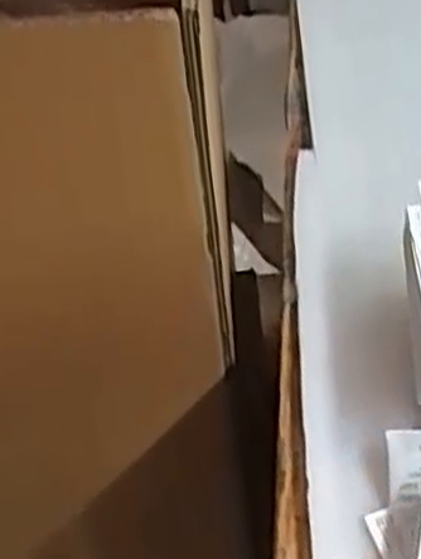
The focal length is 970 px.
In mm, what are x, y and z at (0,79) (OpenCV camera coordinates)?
(-86, -82, 430)

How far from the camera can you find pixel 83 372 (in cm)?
56.6

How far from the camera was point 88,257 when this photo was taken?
0.505m

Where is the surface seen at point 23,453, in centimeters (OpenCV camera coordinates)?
(-11.4, 10.7, 60.2)

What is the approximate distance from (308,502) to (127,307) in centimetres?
14.6

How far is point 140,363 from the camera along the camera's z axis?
0.564 meters

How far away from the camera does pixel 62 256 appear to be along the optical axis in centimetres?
50.7

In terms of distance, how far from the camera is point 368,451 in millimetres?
482

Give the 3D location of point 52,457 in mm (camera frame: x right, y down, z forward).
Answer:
(-99, 112, 611)

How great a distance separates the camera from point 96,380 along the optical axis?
572 millimetres

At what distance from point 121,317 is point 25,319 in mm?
51

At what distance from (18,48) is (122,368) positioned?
0.682ft

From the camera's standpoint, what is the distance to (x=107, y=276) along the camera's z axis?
51.6cm

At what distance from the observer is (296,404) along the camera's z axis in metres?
0.515

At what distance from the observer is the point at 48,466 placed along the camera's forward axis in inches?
24.25
